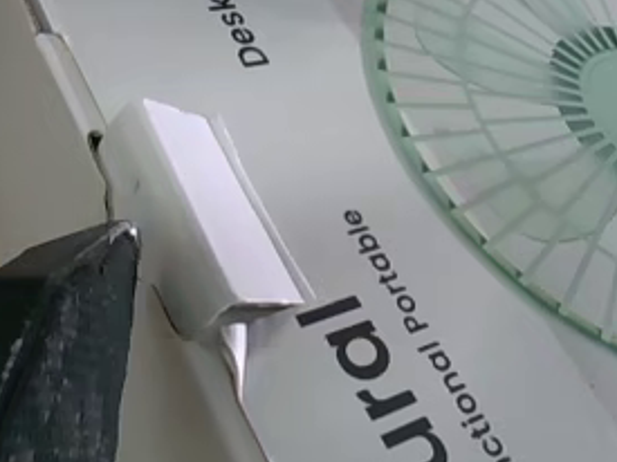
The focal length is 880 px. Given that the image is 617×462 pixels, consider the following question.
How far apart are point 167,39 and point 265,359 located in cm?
5.4

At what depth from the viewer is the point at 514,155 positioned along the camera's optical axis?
0.140 meters

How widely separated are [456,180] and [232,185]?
36 millimetres

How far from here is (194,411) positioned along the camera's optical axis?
11.0 cm

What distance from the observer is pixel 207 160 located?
117mm

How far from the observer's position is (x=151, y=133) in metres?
0.116

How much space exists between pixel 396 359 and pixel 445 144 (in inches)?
1.55

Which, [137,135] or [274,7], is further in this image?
[274,7]

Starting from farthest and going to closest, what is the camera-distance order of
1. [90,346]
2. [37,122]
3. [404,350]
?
[37,122]
[404,350]
[90,346]

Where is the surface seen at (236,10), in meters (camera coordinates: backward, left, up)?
(-0.139, 0.012, 0.036)

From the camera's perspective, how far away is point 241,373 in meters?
0.105

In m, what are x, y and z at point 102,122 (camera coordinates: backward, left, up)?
(-0.121, 0.028, 0.015)

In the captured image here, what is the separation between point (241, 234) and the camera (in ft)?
0.369

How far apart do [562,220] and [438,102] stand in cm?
2.7

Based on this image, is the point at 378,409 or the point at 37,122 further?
the point at 37,122

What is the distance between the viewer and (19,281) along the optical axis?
83mm

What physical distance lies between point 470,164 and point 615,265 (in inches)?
1.05

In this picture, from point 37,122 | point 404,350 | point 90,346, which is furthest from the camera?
point 37,122

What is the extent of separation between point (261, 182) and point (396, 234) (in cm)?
2.0

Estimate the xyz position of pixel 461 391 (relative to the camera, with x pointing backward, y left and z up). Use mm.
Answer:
(-113, -19, -20)

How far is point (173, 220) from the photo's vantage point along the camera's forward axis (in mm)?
112

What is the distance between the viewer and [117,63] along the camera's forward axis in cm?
12.7

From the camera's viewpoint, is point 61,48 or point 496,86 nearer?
point 61,48
